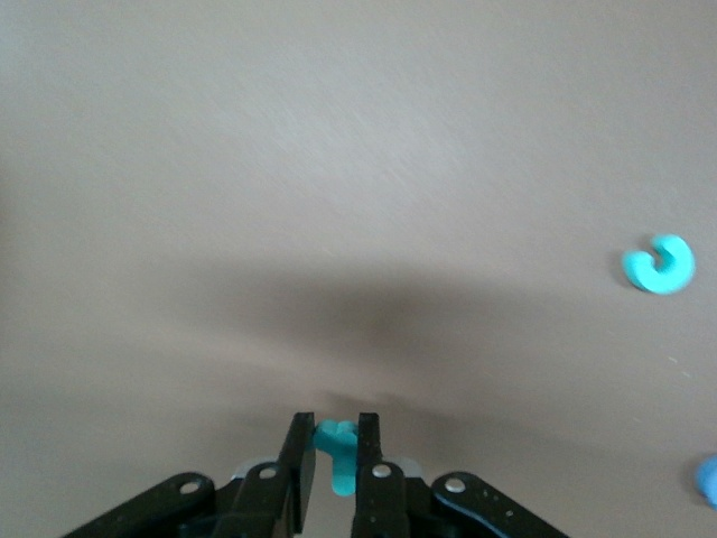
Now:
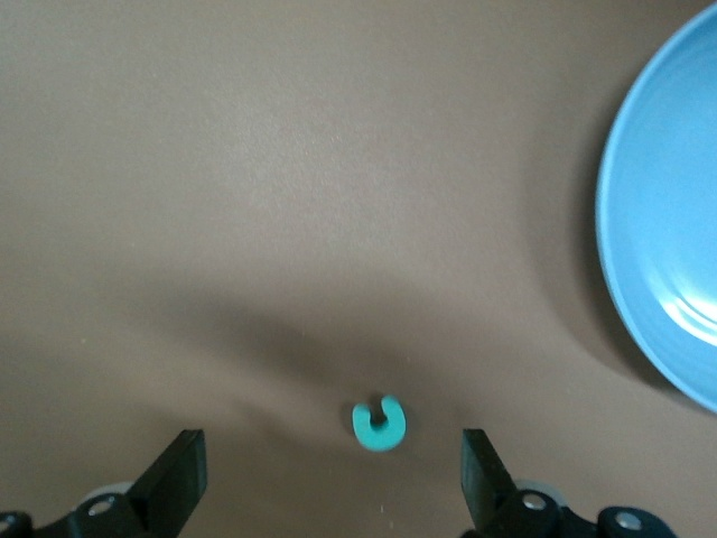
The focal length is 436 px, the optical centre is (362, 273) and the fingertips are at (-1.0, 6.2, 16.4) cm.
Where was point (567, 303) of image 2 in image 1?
out of view
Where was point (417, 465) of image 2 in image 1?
[710, 300]
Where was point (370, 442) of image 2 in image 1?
[658, 284]
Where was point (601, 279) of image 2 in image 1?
out of view
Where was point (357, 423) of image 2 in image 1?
[636, 269]
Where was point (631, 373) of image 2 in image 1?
out of view
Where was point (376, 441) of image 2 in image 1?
[666, 282]
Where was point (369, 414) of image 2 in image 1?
[648, 257]
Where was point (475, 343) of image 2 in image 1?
out of view
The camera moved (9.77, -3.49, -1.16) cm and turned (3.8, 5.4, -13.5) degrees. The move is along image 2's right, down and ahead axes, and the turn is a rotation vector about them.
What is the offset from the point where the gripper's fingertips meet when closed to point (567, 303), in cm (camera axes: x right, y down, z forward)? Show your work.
In image 1: out of view, so can't triangulate
Depth ≈ 21.2 cm
Right of the camera = (x − centre x) × depth ÷ focal length = (567 − 362) × 21.2 ÷ 436 = 10.0 cm
Down from the camera = (y − centre y) × depth ÷ focal length = (303 − 273) × 21.2 ÷ 436 = 1.5 cm
From the fingertips = (right, down, depth) − fingertips = (10.0, 1.5, 21.2) − (-1.0, 6.2, 16.4) = (11.0, -4.7, 4.8) cm
Between the fingers? no
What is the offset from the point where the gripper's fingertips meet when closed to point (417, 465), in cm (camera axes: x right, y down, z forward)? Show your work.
In image 1: (710, 300)
Lens distortion: small
Corrected for the turn = (710, 300) rotated by (-3.8, -5.4, 13.5) degrees = (633, 398)
Shift in x = 633 − 417 = 216 px
Pixels from centre = 633 − 362 = 271 px
Depth = (focal length × move right − pixels from centre × move ahead) ÷ shift = (436 × 9.77 − 271 × (-1.16)) ÷ 216 = (4259.72 − (-314.36)) ÷ 216 = 4574.08 ÷ 216 = 21.2 cm
Right of the camera = (x − centre x) × depth ÷ focal length = (417 − 362) × 21.2 ÷ 436 = 2.7 cm
Down from the camera = (y − centre y) × depth ÷ focal length = (465 − 273) × 21.2 ÷ 436 = 9.3 cm
From the fingertips = (right, down, depth) − fingertips = (2.7, 9.3, 21.2) − (-1.0, 6.2, 16.4) = (3.7, 3.1, 4.8) cm
Between the fingers? no
